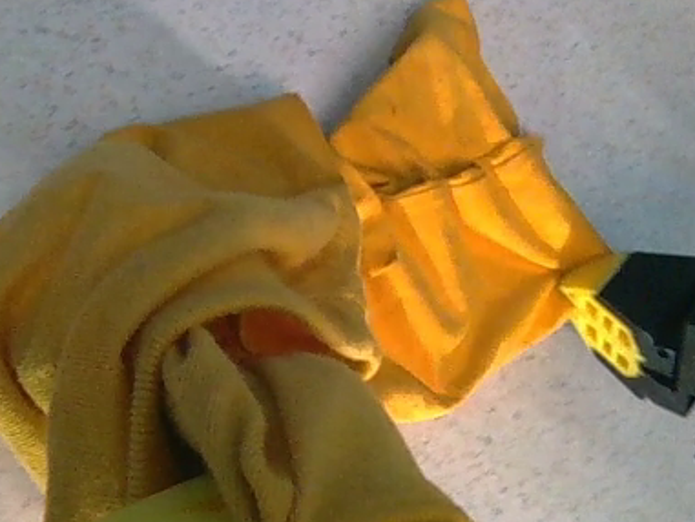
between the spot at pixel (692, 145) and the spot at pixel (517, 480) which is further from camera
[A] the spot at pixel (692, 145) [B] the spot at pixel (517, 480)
[A]

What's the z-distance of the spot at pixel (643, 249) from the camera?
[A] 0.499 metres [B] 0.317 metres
[A]

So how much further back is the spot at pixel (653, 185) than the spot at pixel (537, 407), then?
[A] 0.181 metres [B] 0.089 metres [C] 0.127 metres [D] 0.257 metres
[B]

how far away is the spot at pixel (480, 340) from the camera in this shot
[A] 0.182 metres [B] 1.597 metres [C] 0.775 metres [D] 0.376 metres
[D]

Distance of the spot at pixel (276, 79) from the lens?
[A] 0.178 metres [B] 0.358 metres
[B]

